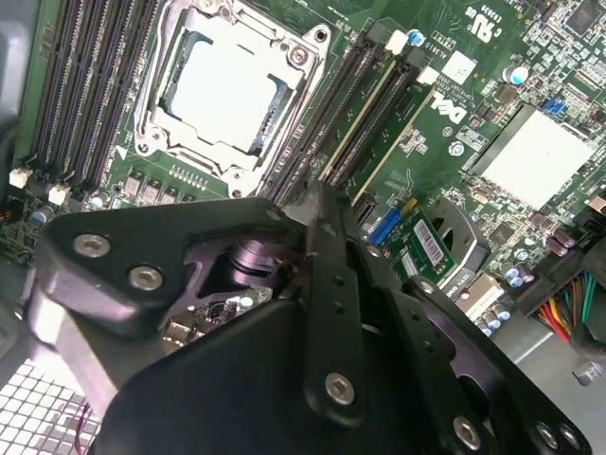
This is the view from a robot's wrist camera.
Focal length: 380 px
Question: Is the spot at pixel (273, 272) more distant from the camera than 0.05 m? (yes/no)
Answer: yes

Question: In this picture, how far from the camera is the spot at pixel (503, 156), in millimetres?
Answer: 193 mm

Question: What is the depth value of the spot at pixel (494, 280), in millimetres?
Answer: 241 mm

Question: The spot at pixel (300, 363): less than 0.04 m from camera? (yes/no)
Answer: no

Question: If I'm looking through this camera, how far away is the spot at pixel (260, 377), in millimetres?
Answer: 66 mm

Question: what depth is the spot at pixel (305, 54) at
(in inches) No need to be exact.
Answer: 7 in

